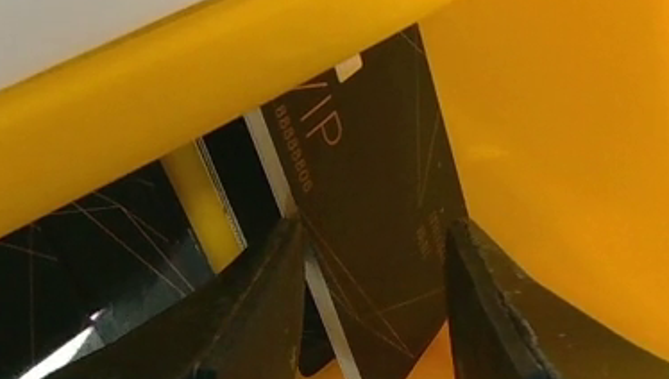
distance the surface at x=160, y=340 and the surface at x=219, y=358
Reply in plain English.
Best guess: 11mm.
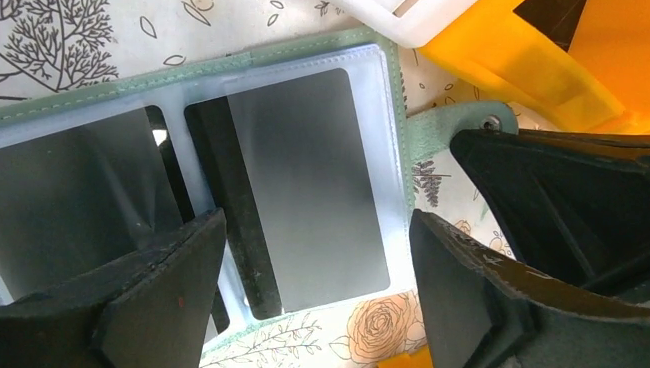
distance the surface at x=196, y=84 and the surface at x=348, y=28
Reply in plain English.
Best guess: 62mm.
